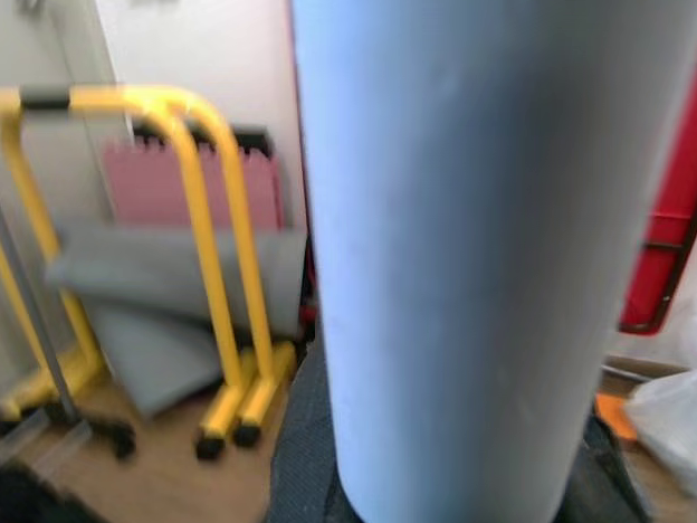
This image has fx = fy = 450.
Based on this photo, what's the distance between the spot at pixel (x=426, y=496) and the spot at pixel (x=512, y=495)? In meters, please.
0.012m
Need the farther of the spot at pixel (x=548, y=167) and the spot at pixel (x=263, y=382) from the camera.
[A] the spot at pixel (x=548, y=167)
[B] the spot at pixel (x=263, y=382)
[B]
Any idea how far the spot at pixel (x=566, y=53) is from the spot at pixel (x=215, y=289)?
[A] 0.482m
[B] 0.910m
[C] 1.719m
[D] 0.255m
[B]
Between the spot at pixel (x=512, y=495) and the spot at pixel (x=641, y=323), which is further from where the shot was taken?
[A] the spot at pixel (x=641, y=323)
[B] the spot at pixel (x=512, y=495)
[A]
